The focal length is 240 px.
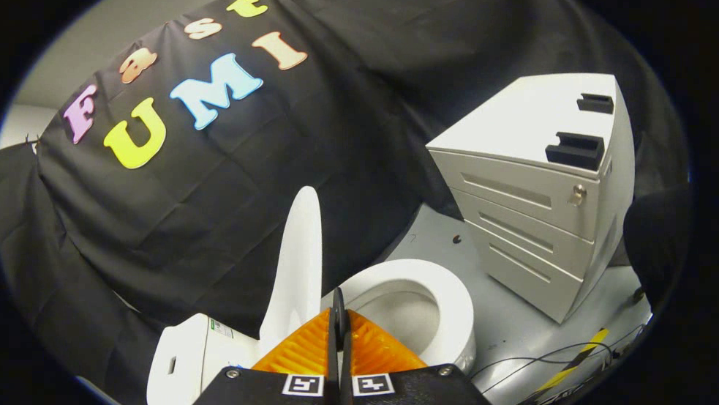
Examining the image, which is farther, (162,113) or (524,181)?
(162,113)

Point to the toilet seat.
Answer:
(453, 304)

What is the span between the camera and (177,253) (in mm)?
802

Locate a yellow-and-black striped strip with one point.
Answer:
(565, 370)

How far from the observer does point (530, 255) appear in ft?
1.306

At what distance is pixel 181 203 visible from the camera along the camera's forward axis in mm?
812

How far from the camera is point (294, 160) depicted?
99.6 centimetres

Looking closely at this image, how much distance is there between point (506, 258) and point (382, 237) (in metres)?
0.758

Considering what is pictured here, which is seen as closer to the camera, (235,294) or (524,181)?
(524,181)

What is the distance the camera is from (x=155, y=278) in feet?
2.412

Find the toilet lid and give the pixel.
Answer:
[298,260]

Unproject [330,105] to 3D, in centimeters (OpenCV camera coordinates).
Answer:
(-13.4, -53.6, 106.7)

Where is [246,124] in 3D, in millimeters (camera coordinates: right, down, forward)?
(-481, -390, 903)

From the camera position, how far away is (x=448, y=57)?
0.732 meters

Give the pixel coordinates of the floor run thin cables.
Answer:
[535,359]

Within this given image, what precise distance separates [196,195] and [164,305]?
634 millimetres

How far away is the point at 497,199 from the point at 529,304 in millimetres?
444

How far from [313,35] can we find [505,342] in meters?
1.676

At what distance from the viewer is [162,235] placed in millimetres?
773

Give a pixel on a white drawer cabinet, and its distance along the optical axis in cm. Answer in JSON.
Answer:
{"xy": [541, 193], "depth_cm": 27.4}

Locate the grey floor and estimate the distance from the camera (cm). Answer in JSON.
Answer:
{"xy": [505, 325], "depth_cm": 52.1}

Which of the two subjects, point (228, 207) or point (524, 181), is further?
point (228, 207)

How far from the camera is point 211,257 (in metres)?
0.868
